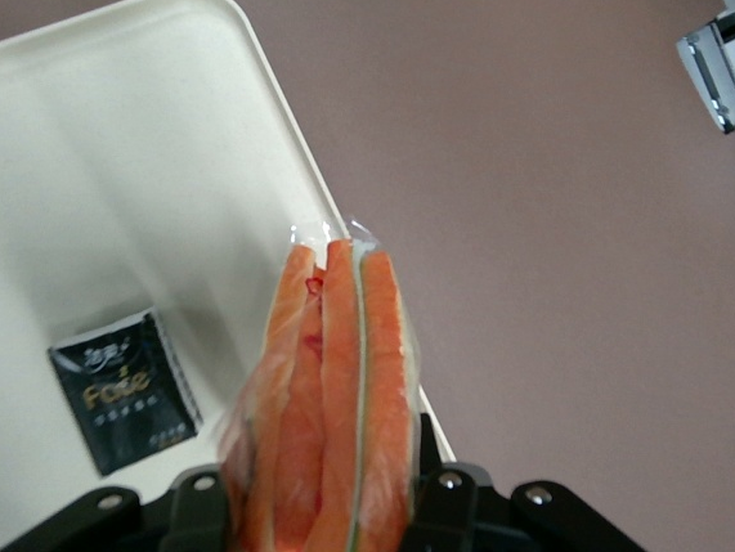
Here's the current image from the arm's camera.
Question: Need depth of point (x=153, y=449) from the camera. [inches] Answer in JSON.
Answer: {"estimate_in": 10.2}

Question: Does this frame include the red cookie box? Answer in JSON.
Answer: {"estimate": false}

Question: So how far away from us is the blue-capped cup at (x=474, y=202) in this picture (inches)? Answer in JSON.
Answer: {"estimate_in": null}

Question: Check: the tray at (x=101, y=162) nearer than 20 in to camera? Answer in JSON.
Answer: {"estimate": true}

